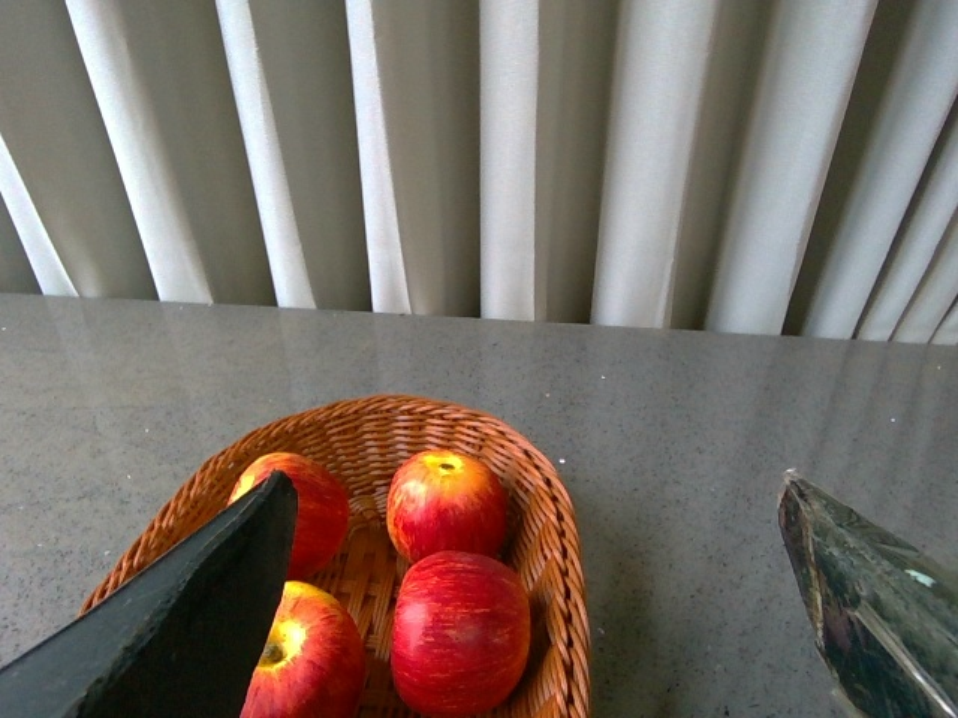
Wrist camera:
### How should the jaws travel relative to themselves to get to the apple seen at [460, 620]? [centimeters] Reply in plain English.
1.7cm to the left, 15.3cm down and 9.0cm forward to reach the apple seen at [460, 620].

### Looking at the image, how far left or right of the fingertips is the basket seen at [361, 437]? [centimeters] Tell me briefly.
Just about 9.3cm to the left.

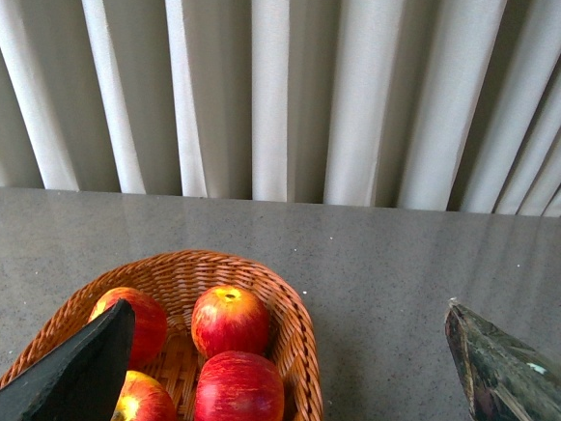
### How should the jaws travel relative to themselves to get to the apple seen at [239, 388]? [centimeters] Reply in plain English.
1.7cm to the left, 15.0cm down and 9.4cm forward to reach the apple seen at [239, 388].

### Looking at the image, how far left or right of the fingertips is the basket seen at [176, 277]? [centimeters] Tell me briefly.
Just about 9.3cm to the left.

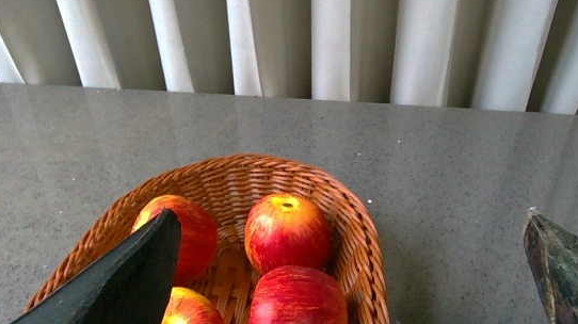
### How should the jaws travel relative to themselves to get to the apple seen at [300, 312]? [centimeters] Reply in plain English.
1.5cm to the left, 15.1cm down and 9.1cm forward to reach the apple seen at [300, 312].

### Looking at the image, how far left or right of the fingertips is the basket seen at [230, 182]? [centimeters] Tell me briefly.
Just about 8.9cm to the left.

